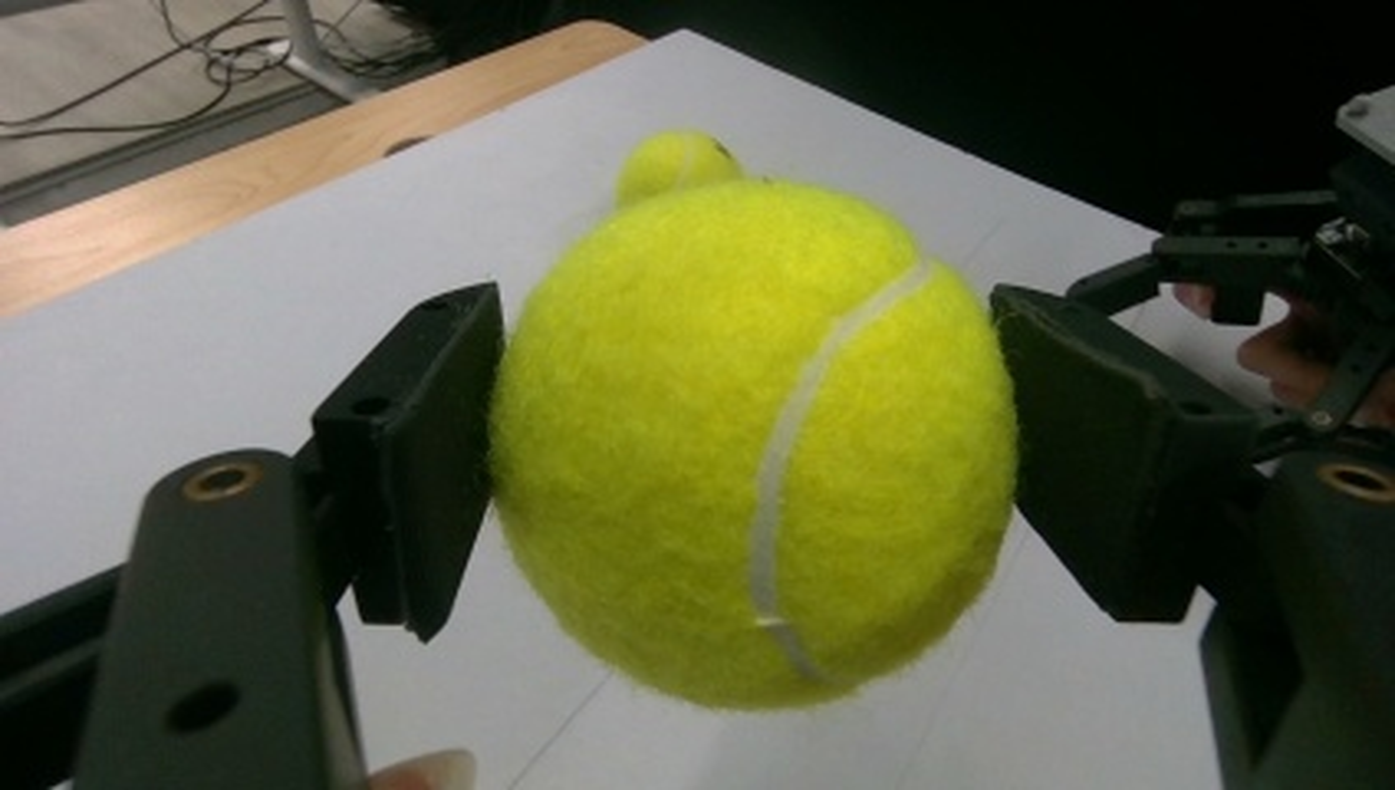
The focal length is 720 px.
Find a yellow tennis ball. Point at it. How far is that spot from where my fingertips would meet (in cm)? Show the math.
Where the fingertips would meet: at (728, 364), depth ≈ 10.8 cm
Yellow tennis ball: at (751, 426), depth ≈ 6.0 cm
Ahead = object depth − fingertip depth = 6.0 − 10.8 = -4.8 cm
Right of the fingertips ≈ 0.0 cm
Down from the fingertips ≈ 0.7 cm
Distance = √(ahead² + right² + down²) = √((-4.8)² + 0.0² + 0.7²) = 4.9 cm
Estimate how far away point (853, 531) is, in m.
0.062
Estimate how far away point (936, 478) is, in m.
0.064
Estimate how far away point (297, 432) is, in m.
0.283
